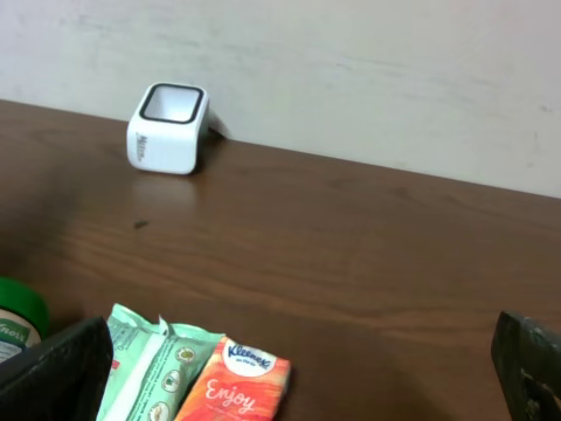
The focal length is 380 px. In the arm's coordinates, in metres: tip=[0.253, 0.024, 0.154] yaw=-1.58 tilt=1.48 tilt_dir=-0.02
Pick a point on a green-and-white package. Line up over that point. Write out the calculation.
Green-and-white package: at (163, 351)
Spot straight below the gripper: below the image
Gap right in the image ≈ -0.071 m
Gap up in the image ≈ 0.093 m
Image right, in the arm's axes = (cos(yaw), sin(yaw)) = (cos(-1.58), sin(-1.58)) = (-0.009, -1.000)
Image up, in the arm's axes = (-sin(yaw), cos(yaw)) = (1.000, -0.009)
Move = gap right · image right + gap up · image up = -0.071 · (-0.009, -1.000) + 0.093 · (1.000, -0.009) = (0.094, 0.070) m
Target = tip + move = (0.253, 0.024) + (0.094, 0.070) = (0.347, 0.094) m
Distance to move = √(0.094² + 0.070²) = 0.117 m
Lined up before moving (within 0.02 m)? 0.117 ≥ 0.02, so no
